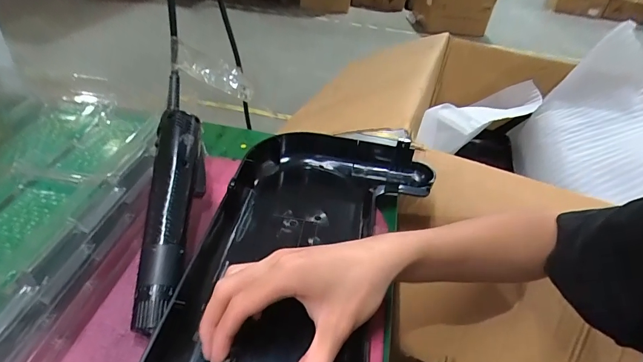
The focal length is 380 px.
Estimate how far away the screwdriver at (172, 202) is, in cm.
33.6
